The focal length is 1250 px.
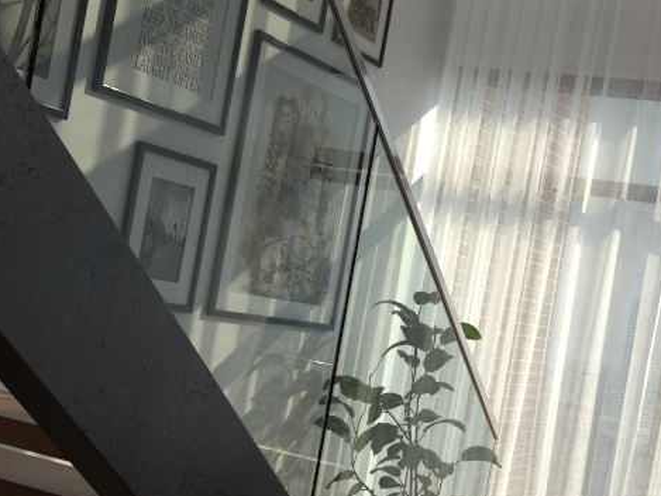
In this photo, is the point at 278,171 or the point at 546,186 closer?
the point at 278,171

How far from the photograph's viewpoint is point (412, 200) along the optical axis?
295cm

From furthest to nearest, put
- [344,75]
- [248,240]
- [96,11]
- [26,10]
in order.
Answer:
[344,75] → [248,240] → [96,11] → [26,10]

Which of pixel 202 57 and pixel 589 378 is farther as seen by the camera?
pixel 589 378

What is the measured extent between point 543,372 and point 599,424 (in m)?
0.36

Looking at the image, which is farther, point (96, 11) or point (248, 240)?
point (248, 240)

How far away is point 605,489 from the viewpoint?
16.4ft

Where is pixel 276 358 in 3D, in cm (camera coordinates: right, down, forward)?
(-11, 22, 253)

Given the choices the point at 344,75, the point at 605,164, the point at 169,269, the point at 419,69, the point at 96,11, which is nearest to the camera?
the point at 96,11

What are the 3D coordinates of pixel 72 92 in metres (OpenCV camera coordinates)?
(-0.39, -0.23, 1.93)

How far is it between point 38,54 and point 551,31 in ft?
12.2

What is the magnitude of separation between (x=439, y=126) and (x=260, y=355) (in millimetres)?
3108

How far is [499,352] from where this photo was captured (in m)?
5.28

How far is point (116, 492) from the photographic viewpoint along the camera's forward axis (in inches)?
84.1

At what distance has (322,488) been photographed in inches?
109

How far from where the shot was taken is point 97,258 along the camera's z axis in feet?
6.43

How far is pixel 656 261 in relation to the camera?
4898 millimetres

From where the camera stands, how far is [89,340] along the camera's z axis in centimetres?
197

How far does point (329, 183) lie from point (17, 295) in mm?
933

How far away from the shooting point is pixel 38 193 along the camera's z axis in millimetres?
1833

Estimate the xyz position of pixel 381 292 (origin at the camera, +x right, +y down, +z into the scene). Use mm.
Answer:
(118, 103, 2887)

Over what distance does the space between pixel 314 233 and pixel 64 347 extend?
79 cm

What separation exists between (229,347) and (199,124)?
437 millimetres
